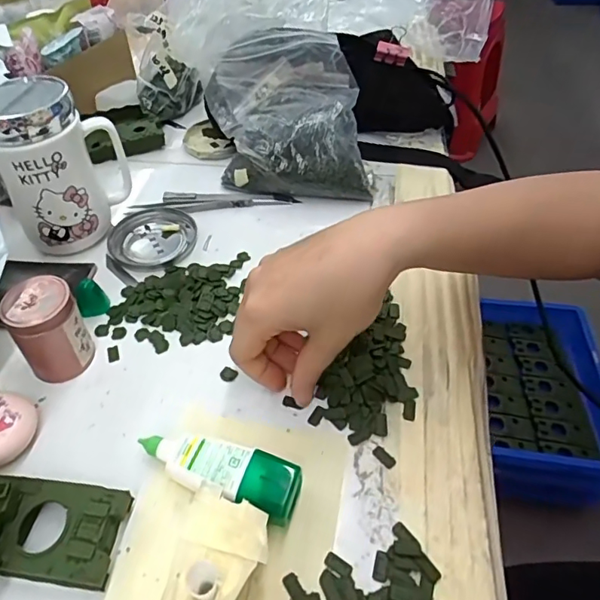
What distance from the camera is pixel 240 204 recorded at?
0.488 metres

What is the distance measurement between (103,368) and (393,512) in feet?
0.708

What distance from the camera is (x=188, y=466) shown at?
296mm

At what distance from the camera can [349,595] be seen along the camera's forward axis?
276 millimetres

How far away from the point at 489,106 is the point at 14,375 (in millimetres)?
2032

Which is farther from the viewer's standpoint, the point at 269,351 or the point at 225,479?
the point at 269,351

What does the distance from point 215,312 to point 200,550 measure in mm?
178

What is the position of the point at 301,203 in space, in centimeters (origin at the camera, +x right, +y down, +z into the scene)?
(0.1, -9.5, 49.2)

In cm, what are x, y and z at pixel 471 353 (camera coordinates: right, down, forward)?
(11.9, 3.6, 37.3)

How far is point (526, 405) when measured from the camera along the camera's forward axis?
1.064 metres

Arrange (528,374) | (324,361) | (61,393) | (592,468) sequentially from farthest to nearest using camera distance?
(528,374)
(592,468)
(61,393)
(324,361)

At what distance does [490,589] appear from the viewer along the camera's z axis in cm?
28.0

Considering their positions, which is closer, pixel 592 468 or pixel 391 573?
pixel 391 573

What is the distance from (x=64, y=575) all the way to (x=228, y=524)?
0.088 metres

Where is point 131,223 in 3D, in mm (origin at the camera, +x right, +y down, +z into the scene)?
(-162, -74, 471)

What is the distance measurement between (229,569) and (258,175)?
33.5 centimetres

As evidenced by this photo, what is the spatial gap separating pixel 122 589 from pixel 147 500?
4.4cm

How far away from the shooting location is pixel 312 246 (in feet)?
1.001

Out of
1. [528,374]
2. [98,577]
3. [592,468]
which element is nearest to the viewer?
[98,577]

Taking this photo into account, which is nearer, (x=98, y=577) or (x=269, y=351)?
(x=98, y=577)

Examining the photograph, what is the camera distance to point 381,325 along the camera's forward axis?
1.247 ft

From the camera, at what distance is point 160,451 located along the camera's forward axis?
313 millimetres

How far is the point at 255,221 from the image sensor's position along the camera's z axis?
483mm
